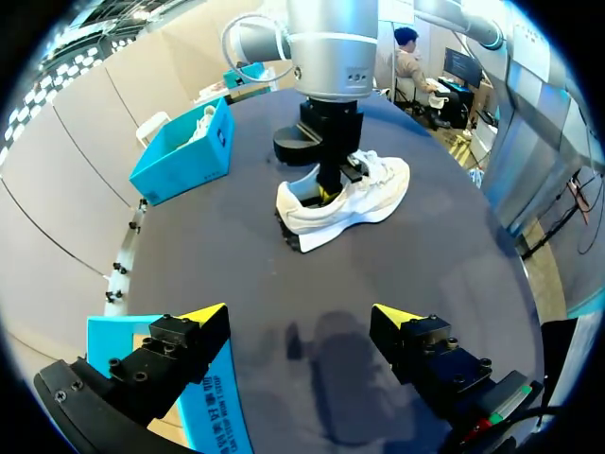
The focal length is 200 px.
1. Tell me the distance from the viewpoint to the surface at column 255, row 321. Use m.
0.306 m
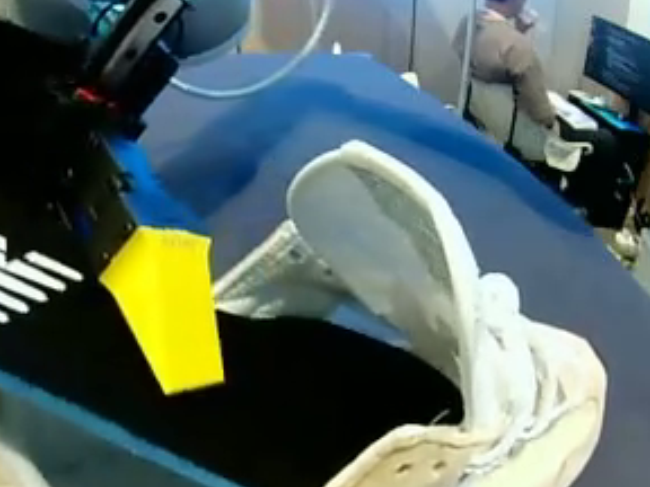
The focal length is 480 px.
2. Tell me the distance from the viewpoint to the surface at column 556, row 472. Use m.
0.165 m
